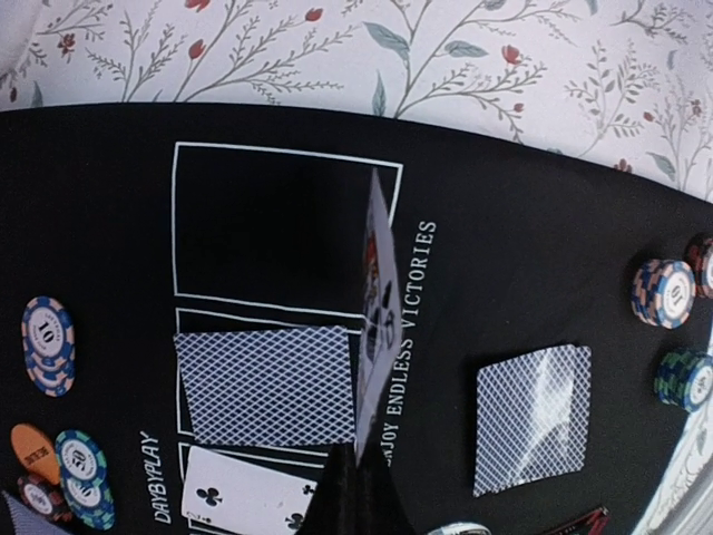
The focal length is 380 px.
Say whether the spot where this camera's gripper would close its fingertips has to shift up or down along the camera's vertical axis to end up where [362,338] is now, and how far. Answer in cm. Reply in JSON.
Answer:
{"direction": "up", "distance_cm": 3.2}

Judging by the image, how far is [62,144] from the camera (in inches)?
5.67

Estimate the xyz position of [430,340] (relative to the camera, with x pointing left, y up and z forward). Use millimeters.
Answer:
(-37, -37, 176)

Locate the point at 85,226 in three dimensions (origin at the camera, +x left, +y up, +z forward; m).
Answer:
(0.134, 0.018, 0.156)

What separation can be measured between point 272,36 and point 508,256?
15.8 cm

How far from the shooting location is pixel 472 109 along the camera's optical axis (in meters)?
0.171

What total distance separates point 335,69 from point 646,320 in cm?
22.1

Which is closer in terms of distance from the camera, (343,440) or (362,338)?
(362,338)

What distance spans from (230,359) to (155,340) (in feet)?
0.134

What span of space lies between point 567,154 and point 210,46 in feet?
0.636

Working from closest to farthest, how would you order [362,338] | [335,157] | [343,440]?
1. [362,338]
2. [335,157]
3. [343,440]

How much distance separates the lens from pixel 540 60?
6.68 inches

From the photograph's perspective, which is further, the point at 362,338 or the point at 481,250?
the point at 481,250

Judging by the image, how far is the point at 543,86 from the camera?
171mm

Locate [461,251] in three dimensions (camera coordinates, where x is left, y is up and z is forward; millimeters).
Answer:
(-50, 5, 170)

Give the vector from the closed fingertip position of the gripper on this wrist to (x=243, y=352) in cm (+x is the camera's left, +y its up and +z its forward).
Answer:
(5.2, 0.9, 7.7)

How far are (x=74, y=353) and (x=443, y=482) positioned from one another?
218 millimetres

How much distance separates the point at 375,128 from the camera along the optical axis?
0.154 m

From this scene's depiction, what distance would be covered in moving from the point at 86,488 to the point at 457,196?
0.910 ft

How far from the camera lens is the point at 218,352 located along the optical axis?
170mm

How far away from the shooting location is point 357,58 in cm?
16.6

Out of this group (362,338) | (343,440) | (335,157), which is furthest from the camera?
(343,440)

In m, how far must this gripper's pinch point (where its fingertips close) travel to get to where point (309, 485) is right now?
0.114

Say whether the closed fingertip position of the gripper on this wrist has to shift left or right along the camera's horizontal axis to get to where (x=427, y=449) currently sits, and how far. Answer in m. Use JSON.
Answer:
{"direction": "right", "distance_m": 0.039}

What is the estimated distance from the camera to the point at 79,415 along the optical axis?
0.172 m

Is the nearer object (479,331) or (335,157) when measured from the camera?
(335,157)

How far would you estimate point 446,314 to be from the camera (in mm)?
175
